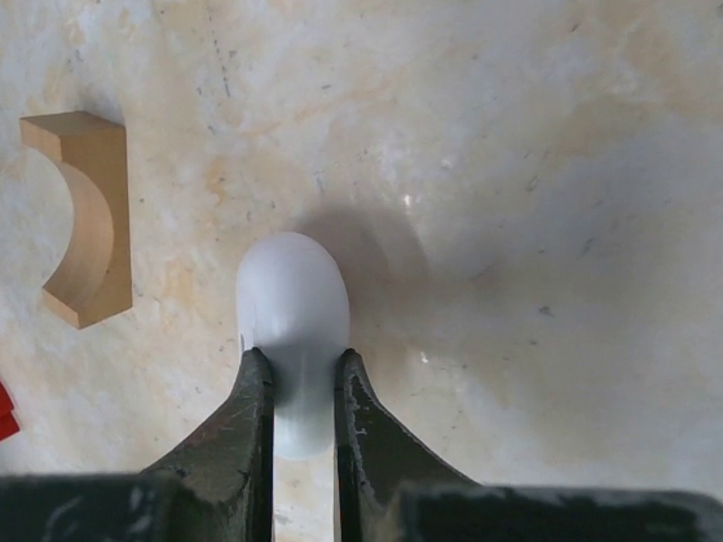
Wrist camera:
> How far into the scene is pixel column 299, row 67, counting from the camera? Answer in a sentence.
Relative to the camera, pixel column 299, row 67 sits at a depth of 14.6 cm.
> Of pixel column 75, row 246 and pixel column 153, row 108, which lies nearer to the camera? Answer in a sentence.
Pixel column 75, row 246 and pixel column 153, row 108 differ in depth, and the closer of them is pixel column 153, row 108.
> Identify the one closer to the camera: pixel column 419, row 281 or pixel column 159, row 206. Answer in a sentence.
Of pixel column 419, row 281 and pixel column 159, row 206, nearest the camera position is pixel column 419, row 281.
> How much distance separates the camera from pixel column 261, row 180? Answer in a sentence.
The distance from the camera to pixel column 261, row 180 is 16.5 cm.
